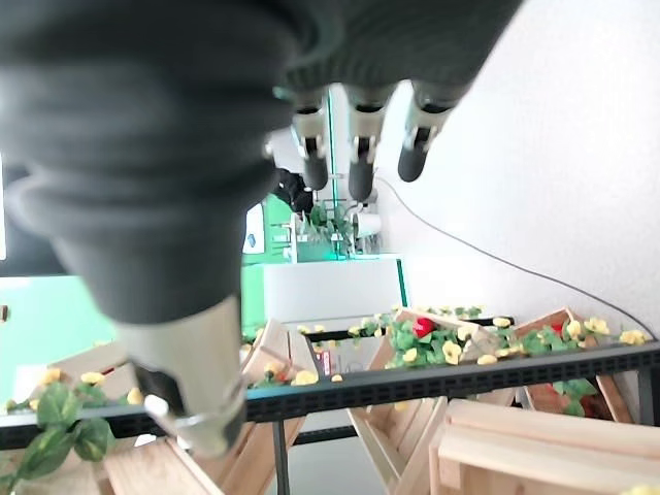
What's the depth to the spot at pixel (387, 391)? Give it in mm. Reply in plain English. About 475 mm.
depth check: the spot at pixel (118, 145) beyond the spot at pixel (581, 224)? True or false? false
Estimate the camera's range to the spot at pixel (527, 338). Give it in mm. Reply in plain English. That's 703 mm.
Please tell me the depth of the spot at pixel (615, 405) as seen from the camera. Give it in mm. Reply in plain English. About 764 mm from the camera.
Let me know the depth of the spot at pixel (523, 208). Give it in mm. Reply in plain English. Around 1135 mm.
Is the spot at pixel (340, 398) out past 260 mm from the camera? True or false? true
